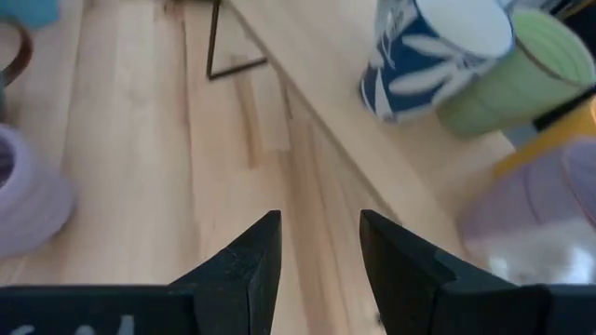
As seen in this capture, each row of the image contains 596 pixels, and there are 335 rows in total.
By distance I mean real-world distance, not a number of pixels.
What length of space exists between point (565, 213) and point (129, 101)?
0.447 metres

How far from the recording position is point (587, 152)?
20.0 cm

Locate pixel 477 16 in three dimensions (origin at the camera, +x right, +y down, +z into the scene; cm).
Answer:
(13.7, -11.7, 22.6)

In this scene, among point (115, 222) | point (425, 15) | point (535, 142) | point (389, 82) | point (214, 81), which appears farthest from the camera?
point (214, 81)

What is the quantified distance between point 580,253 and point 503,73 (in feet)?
0.488

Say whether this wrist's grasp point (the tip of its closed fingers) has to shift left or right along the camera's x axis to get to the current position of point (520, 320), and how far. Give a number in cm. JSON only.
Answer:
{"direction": "right", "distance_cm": 2.0}

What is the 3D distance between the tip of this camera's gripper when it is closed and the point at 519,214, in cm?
16.8

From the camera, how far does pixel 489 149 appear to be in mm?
330

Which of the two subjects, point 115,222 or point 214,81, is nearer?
point 115,222

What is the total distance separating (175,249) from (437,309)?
1.047ft

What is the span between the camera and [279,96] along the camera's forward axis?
18.36 inches

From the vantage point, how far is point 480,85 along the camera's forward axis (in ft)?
0.885

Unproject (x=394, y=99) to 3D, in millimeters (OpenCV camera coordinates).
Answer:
(85, -61, 260)

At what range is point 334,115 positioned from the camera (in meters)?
0.286

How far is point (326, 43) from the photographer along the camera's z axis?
328 mm

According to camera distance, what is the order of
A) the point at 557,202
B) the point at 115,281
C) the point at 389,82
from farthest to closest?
the point at 115,281
the point at 389,82
the point at 557,202

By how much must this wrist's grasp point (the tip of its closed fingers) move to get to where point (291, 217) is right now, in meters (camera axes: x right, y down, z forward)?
(-0.017, 0.042, 0.277)

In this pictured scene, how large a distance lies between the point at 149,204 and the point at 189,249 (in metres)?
0.070

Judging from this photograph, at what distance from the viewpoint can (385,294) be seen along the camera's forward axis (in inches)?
3.32

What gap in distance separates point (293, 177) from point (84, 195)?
24.4 cm

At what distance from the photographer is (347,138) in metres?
0.279

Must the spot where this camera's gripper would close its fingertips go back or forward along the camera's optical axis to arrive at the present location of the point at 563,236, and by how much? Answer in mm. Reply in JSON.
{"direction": "forward", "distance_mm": 69}

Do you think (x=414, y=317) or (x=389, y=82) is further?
(x=389, y=82)

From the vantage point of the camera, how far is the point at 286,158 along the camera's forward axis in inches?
16.58

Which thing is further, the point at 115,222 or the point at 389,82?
the point at 115,222

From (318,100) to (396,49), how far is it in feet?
0.279

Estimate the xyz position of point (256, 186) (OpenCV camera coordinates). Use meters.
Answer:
(-0.051, 0.021, 0.390)
